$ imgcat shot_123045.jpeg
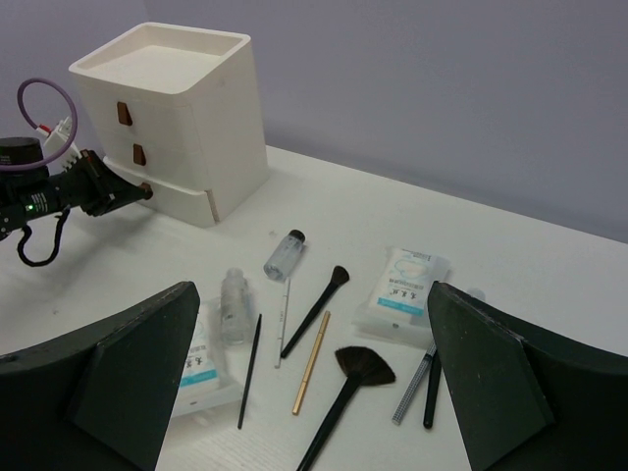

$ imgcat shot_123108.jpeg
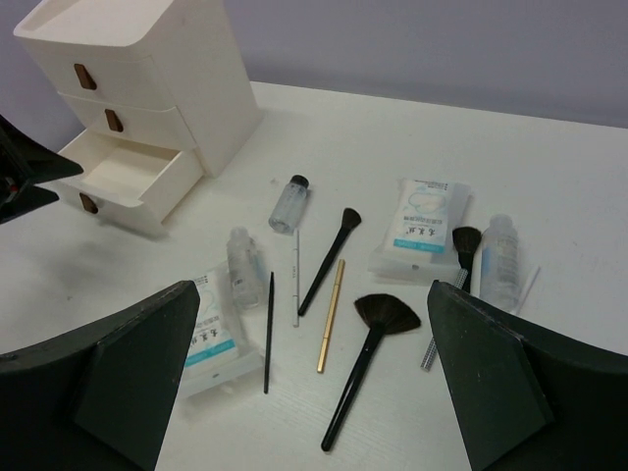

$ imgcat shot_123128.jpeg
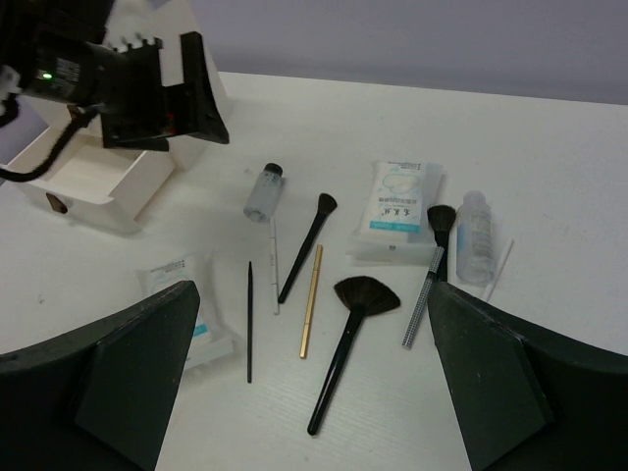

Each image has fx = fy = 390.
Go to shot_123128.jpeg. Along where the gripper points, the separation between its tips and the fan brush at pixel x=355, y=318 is 0.138 metres.
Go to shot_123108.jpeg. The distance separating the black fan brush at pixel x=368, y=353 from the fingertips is 0.313 metres.
